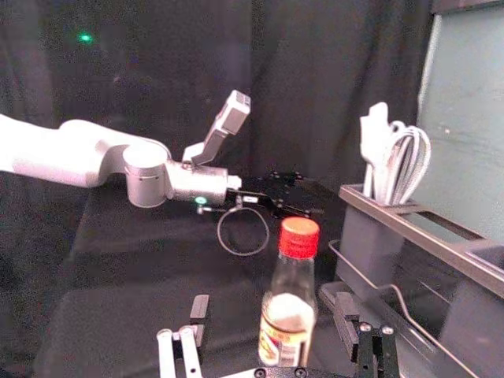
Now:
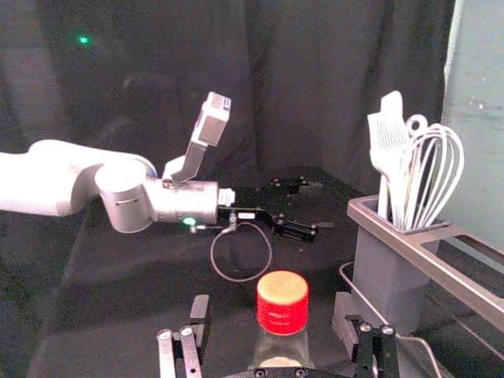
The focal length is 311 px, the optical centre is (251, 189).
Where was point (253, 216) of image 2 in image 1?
[256, 200]
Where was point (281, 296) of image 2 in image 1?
[299, 229]
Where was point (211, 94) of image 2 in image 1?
[235, 91]
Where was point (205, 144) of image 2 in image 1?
[226, 132]
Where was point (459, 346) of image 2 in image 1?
[420, 314]
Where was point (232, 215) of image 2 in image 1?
[239, 197]
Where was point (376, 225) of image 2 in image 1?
[363, 202]
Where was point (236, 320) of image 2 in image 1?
[236, 288]
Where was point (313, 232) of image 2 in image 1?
[306, 216]
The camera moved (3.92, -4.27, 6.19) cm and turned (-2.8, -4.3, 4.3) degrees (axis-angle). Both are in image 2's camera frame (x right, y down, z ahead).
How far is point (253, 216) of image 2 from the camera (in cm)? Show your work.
In image 1: (256, 200)
Lens distortion: small
With the camera's turn undone = (256, 200) rotated by (2.8, 4.3, -4.3) degrees = (280, 184)
Disparity in y = 184 − 216 = -32 px
Pixels from centre = 184 − 189 = -5 px
Depth = (focal length × move down − pixels from centre × move ahead) ÷ disparity = (311 × (-4.27) − (-5) × 6.19) ÷ (-32) = (-1327.97 − (-30.95)) ÷ (-32) = -1297.02 ÷ (-32) = 40.5 cm
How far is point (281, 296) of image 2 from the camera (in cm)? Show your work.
In image 1: (299, 229)
Lens distortion: small
With the camera's turn undone = (299, 229) rotated by (2.8, 4.3, -4.3) degrees = (325, 209)
Disparity in y = 209 − 296 = -87 px
Pixels from centre = 209 − 189 = 20 px
Depth = (focal length × move down − pixels from centre × move ahead) ÷ disparity = (311 × (-4.27) − 20 × 6.19) ÷ (-87) = (-1327.97 − 123.8) ÷ (-87) = -1451.77 ÷ (-87) = 16.7 cm
